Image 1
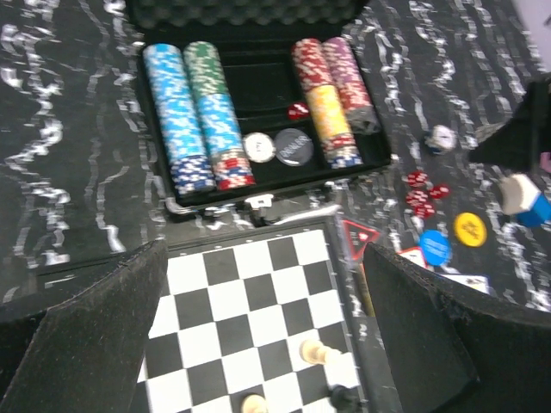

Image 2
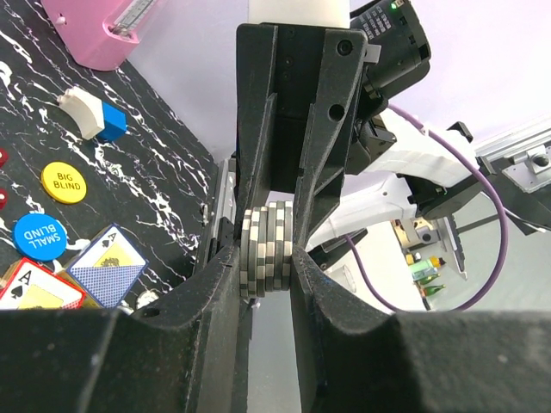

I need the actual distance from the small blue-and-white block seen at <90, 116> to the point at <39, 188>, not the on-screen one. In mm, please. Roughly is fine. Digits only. 124
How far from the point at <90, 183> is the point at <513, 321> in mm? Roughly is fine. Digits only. 459
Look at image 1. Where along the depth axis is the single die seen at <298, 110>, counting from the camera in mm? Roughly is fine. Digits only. 431
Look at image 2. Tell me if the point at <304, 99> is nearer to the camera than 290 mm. yes
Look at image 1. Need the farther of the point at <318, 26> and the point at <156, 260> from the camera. point at <318, 26>
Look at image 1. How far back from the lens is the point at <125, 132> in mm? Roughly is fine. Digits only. 384
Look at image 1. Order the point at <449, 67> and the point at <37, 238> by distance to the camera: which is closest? point at <37, 238>
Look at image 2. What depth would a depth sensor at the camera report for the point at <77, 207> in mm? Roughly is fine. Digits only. 385
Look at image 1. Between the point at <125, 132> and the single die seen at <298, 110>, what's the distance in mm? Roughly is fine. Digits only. 211
